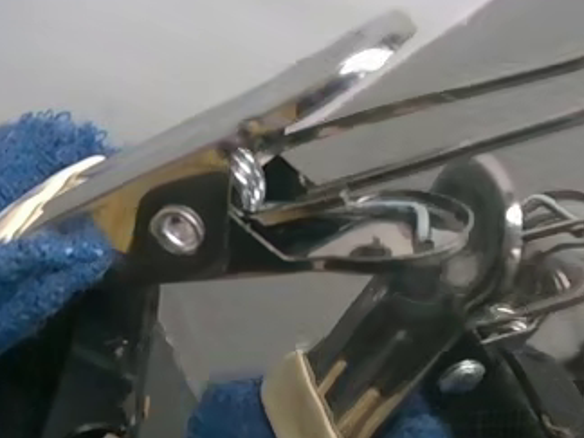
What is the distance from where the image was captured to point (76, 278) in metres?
0.068

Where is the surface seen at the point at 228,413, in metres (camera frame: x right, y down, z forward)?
(-0.007, 0.021, 0.075)

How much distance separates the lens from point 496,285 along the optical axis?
0.257 ft

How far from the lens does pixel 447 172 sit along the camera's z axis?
80 millimetres

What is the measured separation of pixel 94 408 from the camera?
6.3cm

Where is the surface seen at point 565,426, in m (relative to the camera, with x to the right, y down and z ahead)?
(0.027, 0.020, 0.070)

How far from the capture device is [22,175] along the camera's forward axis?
0.241 ft

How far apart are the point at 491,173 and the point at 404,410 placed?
27mm

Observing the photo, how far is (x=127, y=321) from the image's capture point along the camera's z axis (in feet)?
0.240

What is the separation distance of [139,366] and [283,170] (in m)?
0.024

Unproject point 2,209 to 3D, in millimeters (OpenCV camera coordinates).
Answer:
(-29, -1, 70)

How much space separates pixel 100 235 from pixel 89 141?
0.023 meters

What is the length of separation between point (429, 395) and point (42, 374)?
4.0cm

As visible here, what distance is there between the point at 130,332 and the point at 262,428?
1.8 cm

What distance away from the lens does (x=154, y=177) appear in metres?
0.067

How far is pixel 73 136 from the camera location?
3.41 inches

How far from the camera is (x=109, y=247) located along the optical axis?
71 millimetres

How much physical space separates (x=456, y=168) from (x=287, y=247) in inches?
0.83
